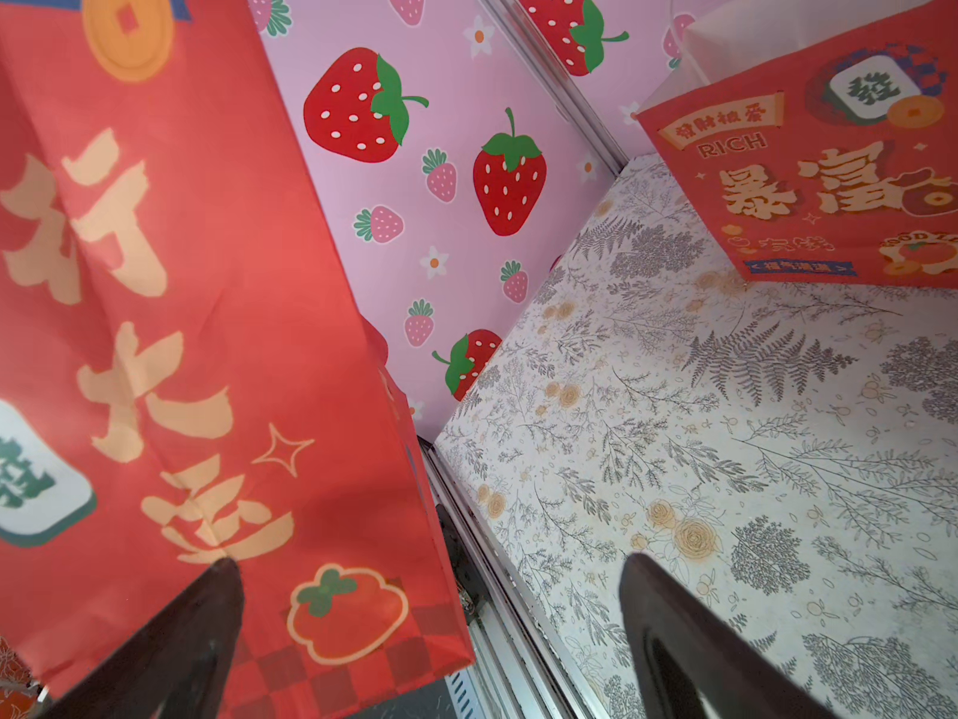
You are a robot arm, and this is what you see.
- Find: distance between gripper tips and the bag at (816,128). Report lengths in mm. Format: JSON
- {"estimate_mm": 434}
